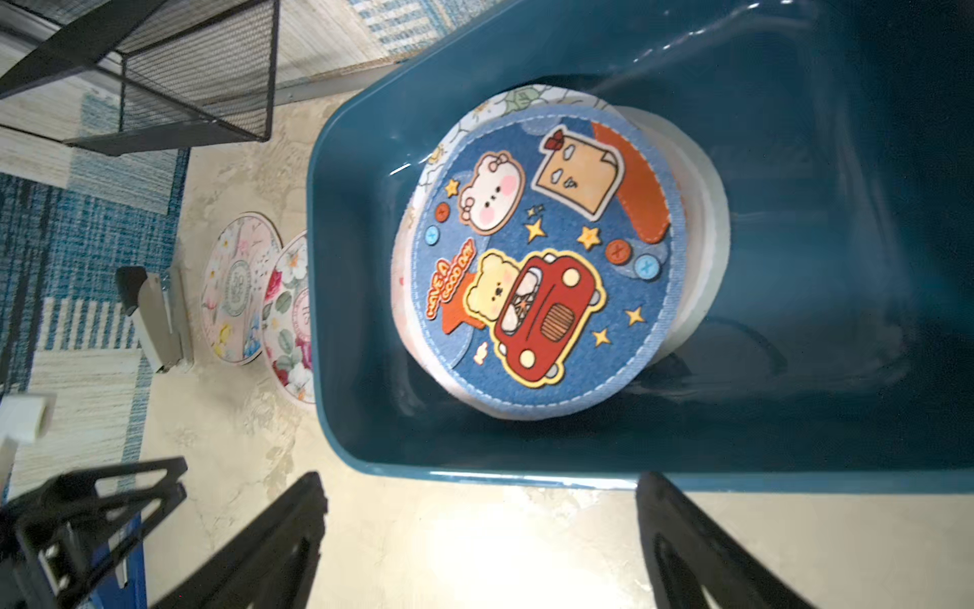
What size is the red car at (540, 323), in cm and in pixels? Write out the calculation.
True size ≈ 7.9 cm
Opposite edges: (512, 373), (579, 256)
Apparent size = √((579 − 512)² + (373 − 256)²) = 135 px
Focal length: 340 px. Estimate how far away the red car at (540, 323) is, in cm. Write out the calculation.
Depth = focal length × true size / apparent size = 340 × 7.9 / 135 = 19.9 cm
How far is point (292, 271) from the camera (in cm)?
38.6
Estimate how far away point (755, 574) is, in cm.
6.2
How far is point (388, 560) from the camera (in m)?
0.297
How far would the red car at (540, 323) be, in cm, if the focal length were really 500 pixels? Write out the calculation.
Depth = focal length × true size / apparent size = 500 × 7.9 / 135 = 29.3 cm
